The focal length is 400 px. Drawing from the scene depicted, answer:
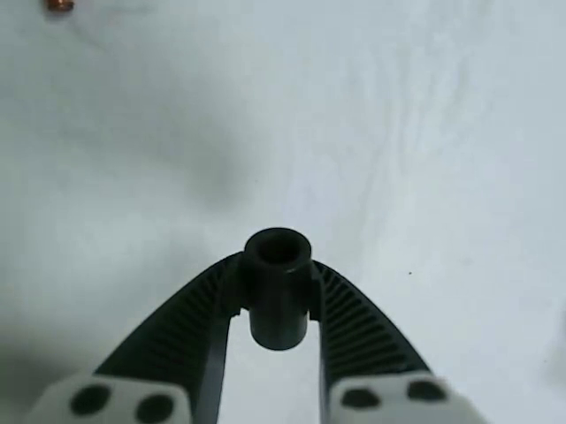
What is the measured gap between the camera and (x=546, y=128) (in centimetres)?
16.7

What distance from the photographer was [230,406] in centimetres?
19.0

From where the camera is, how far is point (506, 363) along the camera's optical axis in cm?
19.5

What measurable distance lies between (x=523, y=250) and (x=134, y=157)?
0.568 feet

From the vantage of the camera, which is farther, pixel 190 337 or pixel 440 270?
pixel 440 270

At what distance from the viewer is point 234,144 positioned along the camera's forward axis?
0.161 meters

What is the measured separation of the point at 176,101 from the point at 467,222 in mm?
132

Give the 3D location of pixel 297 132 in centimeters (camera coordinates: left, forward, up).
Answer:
(-0.3, 16.1, 3.3)

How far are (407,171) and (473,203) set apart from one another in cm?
3.3

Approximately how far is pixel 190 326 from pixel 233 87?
9.6 centimetres

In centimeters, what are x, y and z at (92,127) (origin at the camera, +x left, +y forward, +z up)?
(7.8, 15.6, 3.3)

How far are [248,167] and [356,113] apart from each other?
0.160ft

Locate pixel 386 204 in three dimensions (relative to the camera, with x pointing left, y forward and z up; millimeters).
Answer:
(-41, 171, 3)

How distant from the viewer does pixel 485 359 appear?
0.193 metres

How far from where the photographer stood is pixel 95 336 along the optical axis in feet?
0.582

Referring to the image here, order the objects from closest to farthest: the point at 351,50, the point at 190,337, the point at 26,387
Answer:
the point at 190,337 → the point at 351,50 → the point at 26,387

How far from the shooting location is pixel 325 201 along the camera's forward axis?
0.169 metres

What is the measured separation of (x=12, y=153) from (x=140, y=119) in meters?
0.052

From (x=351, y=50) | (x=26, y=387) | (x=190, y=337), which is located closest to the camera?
(x=190, y=337)

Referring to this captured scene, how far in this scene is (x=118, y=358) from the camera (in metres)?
0.088

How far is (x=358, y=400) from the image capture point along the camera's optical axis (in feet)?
0.244

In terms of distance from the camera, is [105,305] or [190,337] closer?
[190,337]
